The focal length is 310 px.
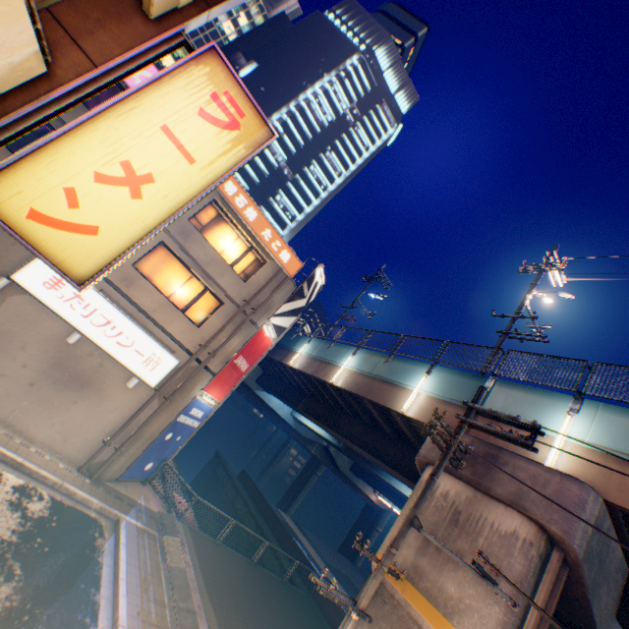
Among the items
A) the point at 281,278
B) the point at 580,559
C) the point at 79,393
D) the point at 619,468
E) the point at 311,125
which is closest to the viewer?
the point at 580,559

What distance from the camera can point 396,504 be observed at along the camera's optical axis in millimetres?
30766

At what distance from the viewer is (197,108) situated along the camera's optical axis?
13.4 ft

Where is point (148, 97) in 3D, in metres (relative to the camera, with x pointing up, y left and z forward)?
(2.63, 2.01, 3.81)

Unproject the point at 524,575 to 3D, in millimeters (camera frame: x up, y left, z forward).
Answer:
(-5600, -4504, 6750)

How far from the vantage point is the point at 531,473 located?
781cm

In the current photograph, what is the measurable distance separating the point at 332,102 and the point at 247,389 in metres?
45.7

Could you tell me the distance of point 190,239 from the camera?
13688 millimetres

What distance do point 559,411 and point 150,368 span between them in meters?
14.4

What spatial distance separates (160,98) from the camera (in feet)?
12.7

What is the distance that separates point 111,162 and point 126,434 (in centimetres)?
1253

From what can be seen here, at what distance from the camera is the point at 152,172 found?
12.7 ft

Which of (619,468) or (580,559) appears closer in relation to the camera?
(580,559)

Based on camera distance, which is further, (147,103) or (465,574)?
(465,574)

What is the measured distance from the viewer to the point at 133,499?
12930 millimetres

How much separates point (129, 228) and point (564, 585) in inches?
464

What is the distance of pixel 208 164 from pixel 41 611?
9.85 m

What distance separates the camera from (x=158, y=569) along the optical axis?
34.2 ft

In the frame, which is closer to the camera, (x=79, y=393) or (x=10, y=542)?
(x=10, y=542)

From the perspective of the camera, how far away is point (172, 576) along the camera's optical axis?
1050 cm

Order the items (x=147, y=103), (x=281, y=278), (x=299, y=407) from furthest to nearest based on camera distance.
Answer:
(x=299, y=407) → (x=281, y=278) → (x=147, y=103)

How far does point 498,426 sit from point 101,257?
8.15m

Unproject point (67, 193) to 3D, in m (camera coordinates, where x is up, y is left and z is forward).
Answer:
(1.34, 2.72, 3.46)
